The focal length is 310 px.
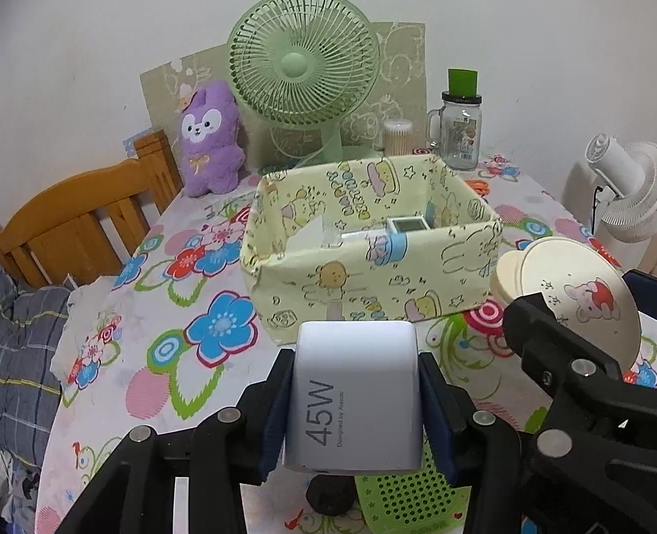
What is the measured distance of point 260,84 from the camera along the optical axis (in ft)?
1.191

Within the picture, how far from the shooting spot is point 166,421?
21.6 centimetres

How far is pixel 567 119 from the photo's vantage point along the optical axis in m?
0.541

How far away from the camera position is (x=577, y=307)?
9.4cm

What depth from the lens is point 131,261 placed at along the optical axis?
0.425 meters

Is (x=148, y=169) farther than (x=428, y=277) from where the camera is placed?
Yes

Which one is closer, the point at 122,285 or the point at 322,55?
the point at 322,55

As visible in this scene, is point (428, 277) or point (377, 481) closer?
point (377, 481)

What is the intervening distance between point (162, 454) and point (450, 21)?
721 millimetres

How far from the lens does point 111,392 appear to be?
24.1 centimetres

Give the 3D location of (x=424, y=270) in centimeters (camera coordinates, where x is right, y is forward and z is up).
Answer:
(7.0, 21.7, -0.2)

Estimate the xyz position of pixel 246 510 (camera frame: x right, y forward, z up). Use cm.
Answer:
(-6.0, 15.7, -16.5)

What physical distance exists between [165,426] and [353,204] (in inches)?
11.63

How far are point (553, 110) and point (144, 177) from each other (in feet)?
3.229

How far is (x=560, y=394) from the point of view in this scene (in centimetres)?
5.5

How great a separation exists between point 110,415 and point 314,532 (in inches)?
8.68

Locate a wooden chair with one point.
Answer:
[80,223]

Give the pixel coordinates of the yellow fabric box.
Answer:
(371, 274)

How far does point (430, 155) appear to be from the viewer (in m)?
0.317
